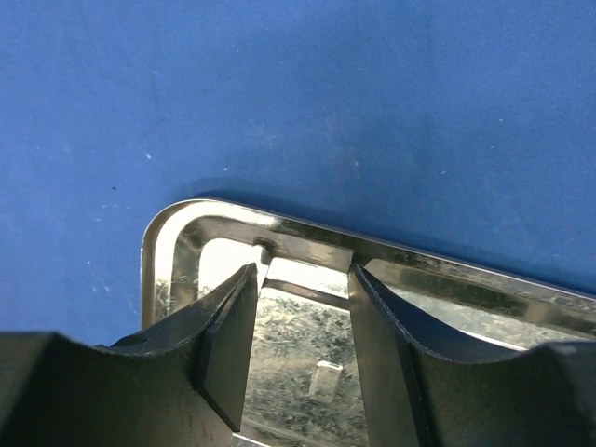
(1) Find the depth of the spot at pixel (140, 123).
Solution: Roughly 0.151 m.
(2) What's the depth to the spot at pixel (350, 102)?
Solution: The depth is 0.131 m.
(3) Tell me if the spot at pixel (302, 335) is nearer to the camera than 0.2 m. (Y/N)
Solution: Y
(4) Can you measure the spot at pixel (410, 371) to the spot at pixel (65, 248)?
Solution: It's about 0.186 m.
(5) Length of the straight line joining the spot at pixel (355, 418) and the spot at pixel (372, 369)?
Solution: Straight line: 0.101 m.
